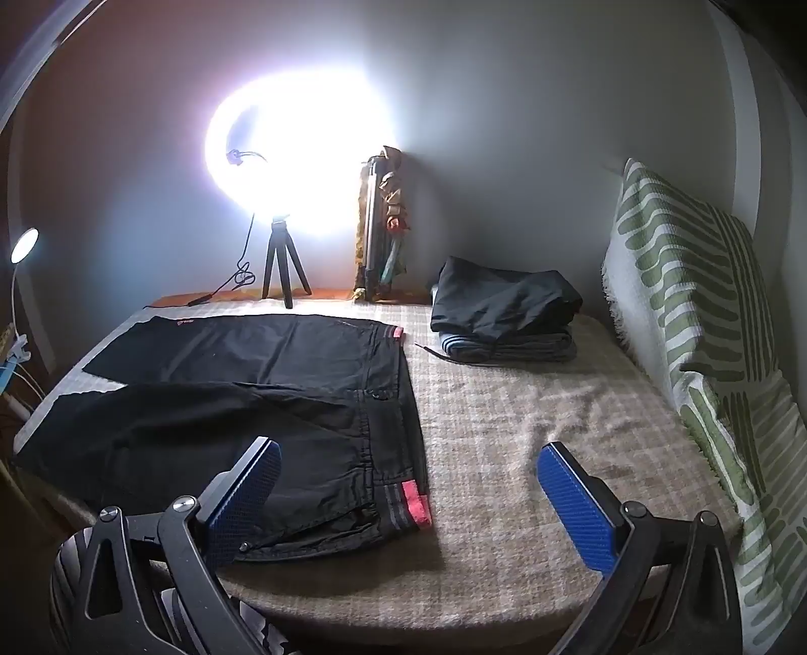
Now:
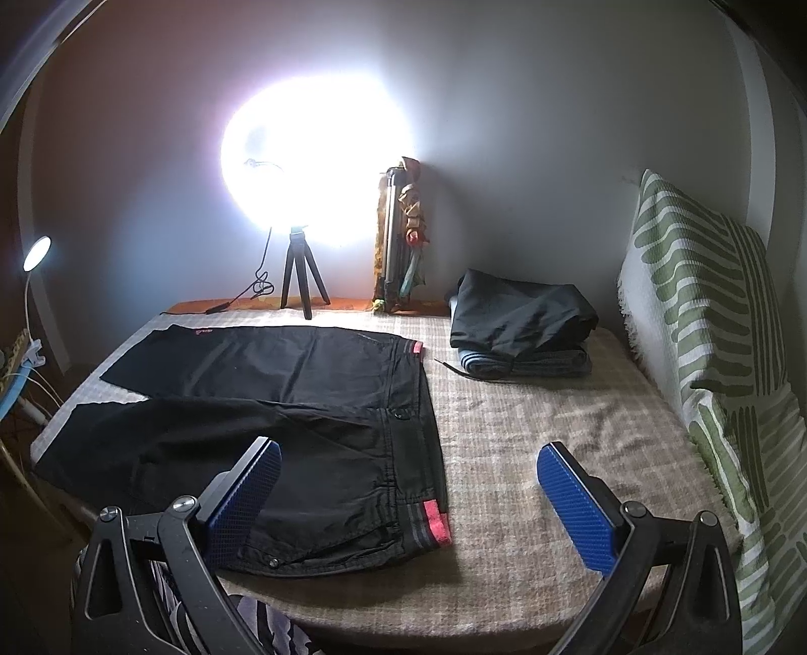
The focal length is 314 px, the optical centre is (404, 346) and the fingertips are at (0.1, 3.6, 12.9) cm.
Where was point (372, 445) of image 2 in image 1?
[348, 424]
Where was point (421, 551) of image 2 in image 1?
[399, 534]
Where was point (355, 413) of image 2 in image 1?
[331, 393]
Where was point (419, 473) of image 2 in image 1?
[397, 453]
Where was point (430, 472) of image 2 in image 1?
[409, 452]
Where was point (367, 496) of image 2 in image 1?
[342, 477]
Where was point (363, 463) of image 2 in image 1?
[339, 443]
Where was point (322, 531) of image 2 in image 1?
[293, 513]
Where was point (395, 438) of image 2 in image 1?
[371, 417]
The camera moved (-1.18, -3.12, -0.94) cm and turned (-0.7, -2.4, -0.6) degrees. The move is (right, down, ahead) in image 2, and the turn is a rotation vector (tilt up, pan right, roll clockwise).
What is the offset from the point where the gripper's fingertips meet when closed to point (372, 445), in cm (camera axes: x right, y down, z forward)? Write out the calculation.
Match in image 1: (348, 424)
Lens distortion: small
With the camera's turn undone = (348, 424) rotated by (0.7, 2.4, 0.6) degrees = (361, 419)
Parallax in y = 419 − 445 = -26 px
Pixels from centre = 419 − 346 = 73 px
Depth = (focal length × move down − pixels from centre × move ahead) ÷ parallax = (314 × (-3.12) − 73 × (-0.94)) ÷ (-26) = (-979.68 − (-68.62)) ÷ (-26) = -911.06 ÷ (-26) = 35.0 cm
Right of the camera ≈ -3.7 cm
Down from the camera ≈ 11.5 cm
Offset = (right, down, depth) − fingertips = (-3.7, 11.5, 35.0) − (0.1, 3.6, 12.9) = (-3.8, 7.9, 22.1) cm
Is that point where the fingertips would close? no
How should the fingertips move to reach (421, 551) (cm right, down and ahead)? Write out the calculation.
Match in image 1: (399, 534)
Lens distortion: too large to triangulate
Estimated depth ≈ 24.1 cm
Right of the camera ≈ 1.6 cm
Down from the camera ≈ 18.8 cm
Offset = (right, down, depth) − fingertips = (1.6, 18.8, 24.1) − (0.1, 3.6, 12.9) = (1.5, 15.2, 11.2) cm
Is that point where the fingertips would close? no
